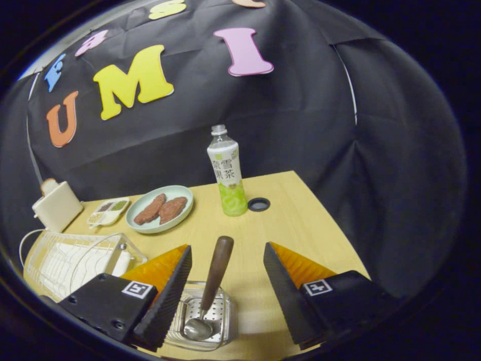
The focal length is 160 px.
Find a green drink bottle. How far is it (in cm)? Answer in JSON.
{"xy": [224, 147], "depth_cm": 28.4}
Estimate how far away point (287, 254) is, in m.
0.115
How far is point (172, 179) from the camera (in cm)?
63.1
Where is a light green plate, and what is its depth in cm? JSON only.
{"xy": [174, 190], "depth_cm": 50.4}
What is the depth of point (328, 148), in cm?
57.1
